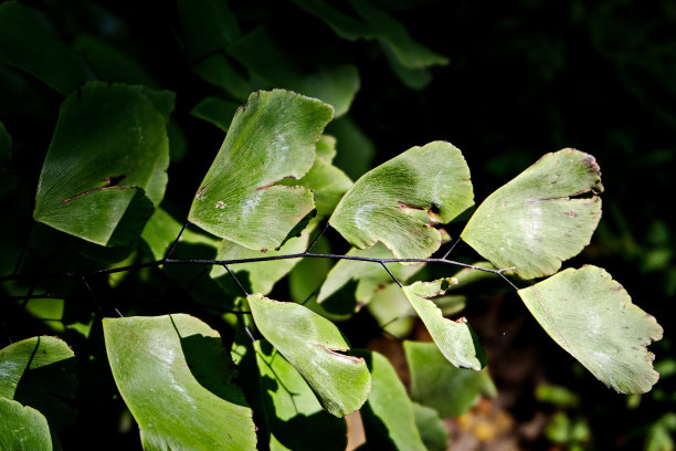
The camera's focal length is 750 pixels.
Query: What's the actual width across the green leaflet at (105, 163) in meters? Round it.
Result: 0.03
Query: Need depth of the green leaflet at (105, 163) from the camera. In meters, please. Round it.
Result: 0.14
